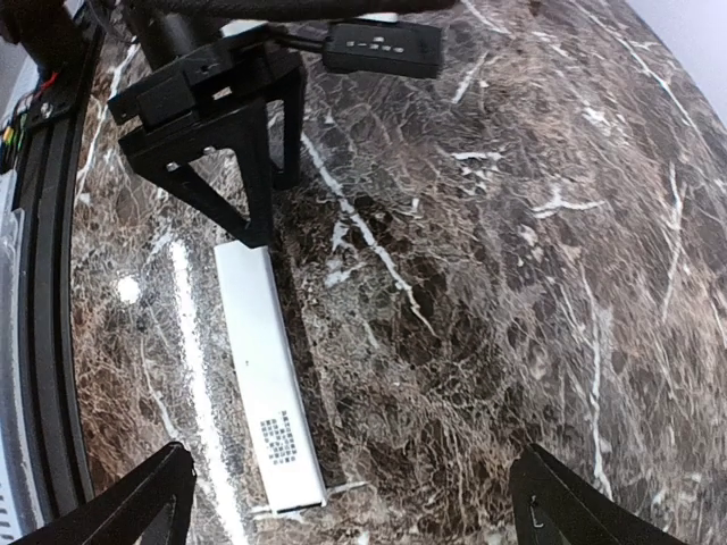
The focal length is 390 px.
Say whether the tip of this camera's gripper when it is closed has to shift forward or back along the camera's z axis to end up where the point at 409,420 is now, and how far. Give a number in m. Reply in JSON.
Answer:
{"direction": "forward", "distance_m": 0.120}

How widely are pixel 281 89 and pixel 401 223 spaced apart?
0.114 m

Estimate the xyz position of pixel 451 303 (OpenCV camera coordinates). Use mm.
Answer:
(61, 19, 235)

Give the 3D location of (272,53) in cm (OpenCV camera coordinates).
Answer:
(-3.8, -10.2, 15.9)

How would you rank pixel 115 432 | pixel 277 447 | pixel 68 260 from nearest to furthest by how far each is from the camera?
pixel 277 447, pixel 115 432, pixel 68 260

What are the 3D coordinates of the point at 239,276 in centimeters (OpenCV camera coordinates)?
(-6.4, 0.2, 21.3)

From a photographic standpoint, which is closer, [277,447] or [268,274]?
[277,447]

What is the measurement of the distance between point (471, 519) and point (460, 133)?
0.267 metres

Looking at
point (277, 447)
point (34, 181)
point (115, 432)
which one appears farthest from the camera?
point (34, 181)

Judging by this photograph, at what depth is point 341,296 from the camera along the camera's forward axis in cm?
23.6

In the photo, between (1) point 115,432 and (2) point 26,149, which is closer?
(1) point 115,432

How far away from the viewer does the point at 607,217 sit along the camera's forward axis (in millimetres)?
257

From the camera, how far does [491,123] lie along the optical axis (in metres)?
0.281

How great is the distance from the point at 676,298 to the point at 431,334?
0.697 feet

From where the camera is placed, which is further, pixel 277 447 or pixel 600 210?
pixel 600 210

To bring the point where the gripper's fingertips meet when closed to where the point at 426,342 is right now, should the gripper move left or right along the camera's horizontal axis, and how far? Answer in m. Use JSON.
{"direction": "right", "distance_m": 0.044}

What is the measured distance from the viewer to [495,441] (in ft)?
0.684

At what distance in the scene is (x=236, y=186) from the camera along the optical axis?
26.1 centimetres

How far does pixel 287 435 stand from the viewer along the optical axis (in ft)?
0.607

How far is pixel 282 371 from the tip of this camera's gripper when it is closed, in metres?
0.109

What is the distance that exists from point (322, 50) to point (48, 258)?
10.22 inches

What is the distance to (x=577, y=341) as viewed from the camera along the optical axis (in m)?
0.227

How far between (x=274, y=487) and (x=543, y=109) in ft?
1.128

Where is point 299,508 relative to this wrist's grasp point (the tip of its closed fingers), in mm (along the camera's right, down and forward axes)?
(-28, 69, 81)

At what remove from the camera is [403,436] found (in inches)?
8.27

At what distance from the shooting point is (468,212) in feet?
0.837

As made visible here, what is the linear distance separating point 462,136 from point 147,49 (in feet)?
0.733
